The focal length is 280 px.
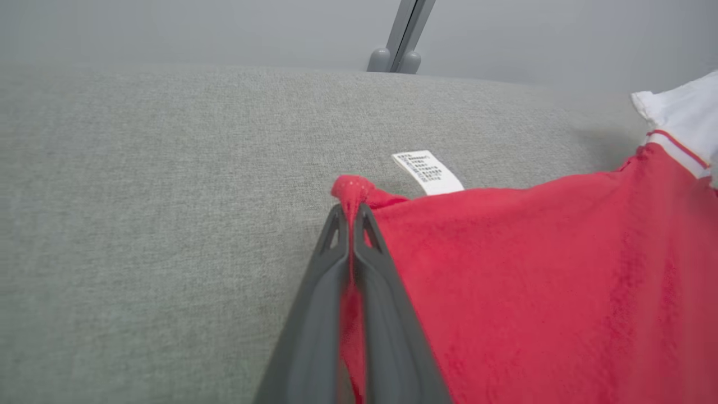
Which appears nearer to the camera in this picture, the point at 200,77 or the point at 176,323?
the point at 176,323

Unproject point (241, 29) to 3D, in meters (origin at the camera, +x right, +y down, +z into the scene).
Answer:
(-0.199, -0.282, 0.460)

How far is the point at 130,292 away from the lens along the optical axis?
0.117m

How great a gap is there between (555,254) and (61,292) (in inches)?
9.97

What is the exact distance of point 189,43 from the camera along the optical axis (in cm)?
46.1

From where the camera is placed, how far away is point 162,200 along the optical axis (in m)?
0.144

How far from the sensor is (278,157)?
0.176 metres

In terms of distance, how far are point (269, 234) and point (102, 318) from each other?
7.6cm

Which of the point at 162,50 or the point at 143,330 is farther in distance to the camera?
the point at 162,50

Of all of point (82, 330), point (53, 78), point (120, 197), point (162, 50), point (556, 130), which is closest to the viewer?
point (82, 330)

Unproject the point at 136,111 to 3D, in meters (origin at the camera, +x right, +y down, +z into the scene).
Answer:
(-0.150, -0.056, 0.181)

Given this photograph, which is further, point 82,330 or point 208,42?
point 208,42

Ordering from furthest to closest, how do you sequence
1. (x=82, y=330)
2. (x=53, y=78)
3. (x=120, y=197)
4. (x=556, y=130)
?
(x=556, y=130)
(x=53, y=78)
(x=120, y=197)
(x=82, y=330)

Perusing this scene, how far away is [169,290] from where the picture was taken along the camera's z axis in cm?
12.0

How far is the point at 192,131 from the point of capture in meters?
0.178

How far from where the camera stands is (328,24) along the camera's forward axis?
1.585ft

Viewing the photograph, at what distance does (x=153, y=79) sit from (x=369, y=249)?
231mm

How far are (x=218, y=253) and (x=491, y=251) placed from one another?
14.6cm

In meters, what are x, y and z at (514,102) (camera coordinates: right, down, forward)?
(0.166, -0.098, 0.287)

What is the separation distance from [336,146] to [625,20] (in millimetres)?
797

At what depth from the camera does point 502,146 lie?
22.9 cm

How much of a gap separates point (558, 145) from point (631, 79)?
0.795m

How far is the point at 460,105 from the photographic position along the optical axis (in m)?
0.261
